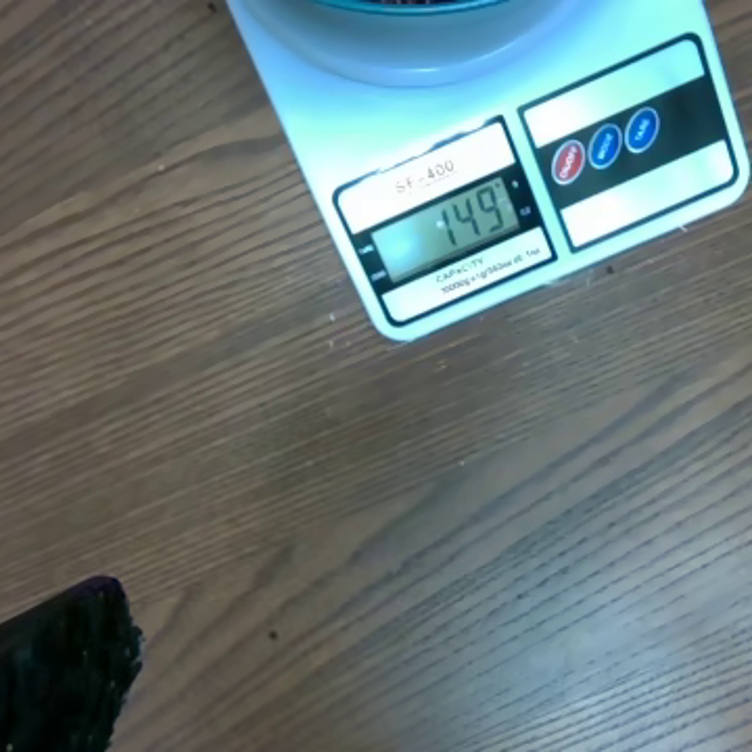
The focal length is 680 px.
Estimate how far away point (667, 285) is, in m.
0.27
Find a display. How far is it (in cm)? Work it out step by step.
Position in the image: (471, 218)
Endpoints: (381, 257), (510, 202)
Apparent span = √((510 − 381)² + (257 − 202)²) = 140 px
Actual span ≈ 5.2 cm
Depth = focal length × actual span / apparent span = 680 × 5.2 / 140 = 25.3 cm
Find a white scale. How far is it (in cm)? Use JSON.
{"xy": [512, 128], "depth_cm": 24.4}
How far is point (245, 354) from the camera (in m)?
0.28
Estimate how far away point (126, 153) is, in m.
0.27
